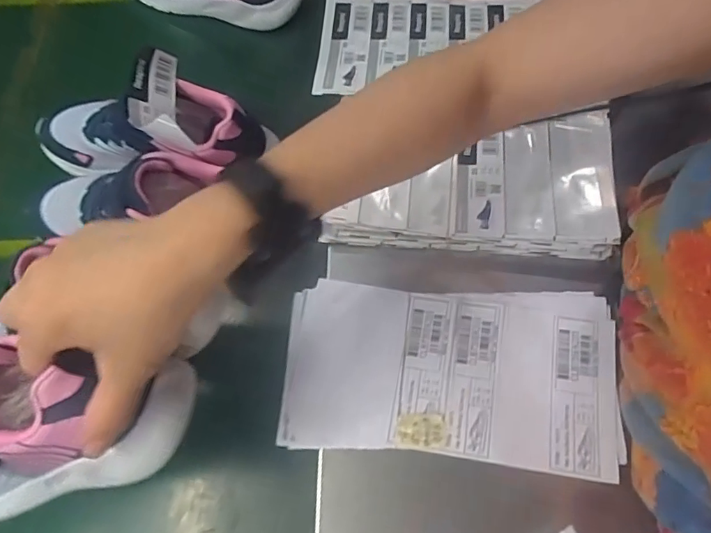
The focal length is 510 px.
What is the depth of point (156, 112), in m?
0.44
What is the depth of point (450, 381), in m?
0.39
